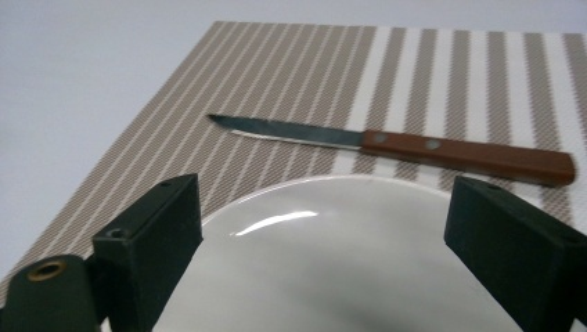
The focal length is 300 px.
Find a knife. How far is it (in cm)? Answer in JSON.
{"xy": [393, 141], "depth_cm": 16.4}
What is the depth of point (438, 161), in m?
0.156
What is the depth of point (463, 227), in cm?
8.8
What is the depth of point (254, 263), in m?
0.142
